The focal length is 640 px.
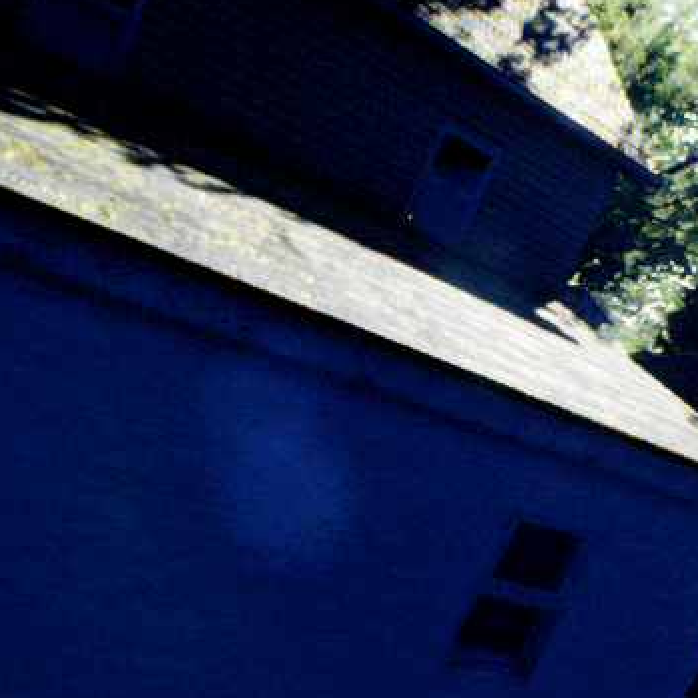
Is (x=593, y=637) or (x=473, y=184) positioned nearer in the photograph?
(x=593, y=637)

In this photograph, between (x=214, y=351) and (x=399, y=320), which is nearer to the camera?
(x=214, y=351)

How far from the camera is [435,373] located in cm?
439

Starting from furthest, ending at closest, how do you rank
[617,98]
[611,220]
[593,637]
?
1. [611,220]
2. [617,98]
3. [593,637]

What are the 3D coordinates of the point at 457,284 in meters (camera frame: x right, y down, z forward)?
(1.26, -0.73, 7.22)

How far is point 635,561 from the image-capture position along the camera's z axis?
5.53m

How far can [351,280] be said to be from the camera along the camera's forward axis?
5022 millimetres

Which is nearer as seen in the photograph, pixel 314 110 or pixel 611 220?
pixel 314 110

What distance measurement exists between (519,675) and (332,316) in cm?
388

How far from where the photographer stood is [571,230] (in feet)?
33.2

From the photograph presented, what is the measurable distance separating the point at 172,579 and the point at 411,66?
729 cm

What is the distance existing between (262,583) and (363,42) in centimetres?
702

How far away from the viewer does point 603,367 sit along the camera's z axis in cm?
696

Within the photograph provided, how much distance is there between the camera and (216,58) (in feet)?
26.7

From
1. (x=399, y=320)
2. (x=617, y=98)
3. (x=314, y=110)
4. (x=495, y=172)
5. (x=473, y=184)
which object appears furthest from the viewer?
(x=473, y=184)

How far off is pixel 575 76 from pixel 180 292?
9.27 meters

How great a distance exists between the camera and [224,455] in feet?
13.7

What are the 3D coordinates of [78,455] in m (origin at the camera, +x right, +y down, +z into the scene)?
(-1.60, 0.64, 3.94)

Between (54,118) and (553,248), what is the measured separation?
7487 mm

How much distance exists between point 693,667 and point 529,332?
12.6 feet

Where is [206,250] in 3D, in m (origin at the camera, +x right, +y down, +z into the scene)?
(-0.85, -0.59, 3.96)

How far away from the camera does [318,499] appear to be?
4460 mm

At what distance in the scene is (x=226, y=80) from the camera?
824cm
